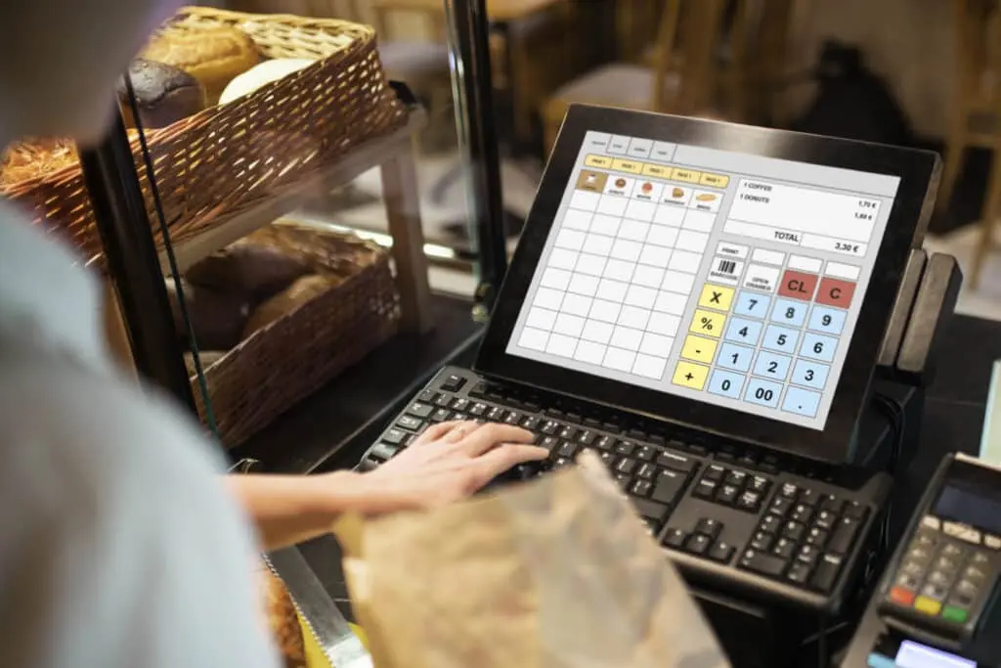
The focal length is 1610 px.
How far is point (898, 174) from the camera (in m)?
1.437
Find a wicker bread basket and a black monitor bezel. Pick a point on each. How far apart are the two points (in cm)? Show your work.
Wicker bread basket: pixel (305, 334), depth ≈ 177.1 cm
Black monitor bezel: pixel (742, 141), depth ≈ 150.4 cm
Offset in the image plane ≈ 47.5 cm
Depth offset = 177.1 - 150.4 = 26.7 cm
Distance = √(offset in the image plane² + depth offset²) = √(47.5² + 26.7²) = 54.5 cm
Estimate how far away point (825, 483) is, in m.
1.368
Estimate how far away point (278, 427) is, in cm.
172.5
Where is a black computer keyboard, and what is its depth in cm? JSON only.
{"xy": [689, 492], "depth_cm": 137.8}
